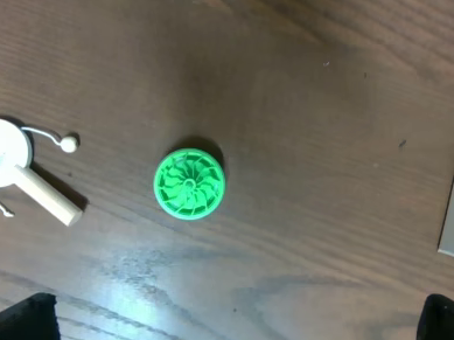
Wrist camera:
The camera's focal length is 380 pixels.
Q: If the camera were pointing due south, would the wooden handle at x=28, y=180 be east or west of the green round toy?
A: east
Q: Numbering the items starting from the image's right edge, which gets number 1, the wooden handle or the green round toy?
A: the green round toy
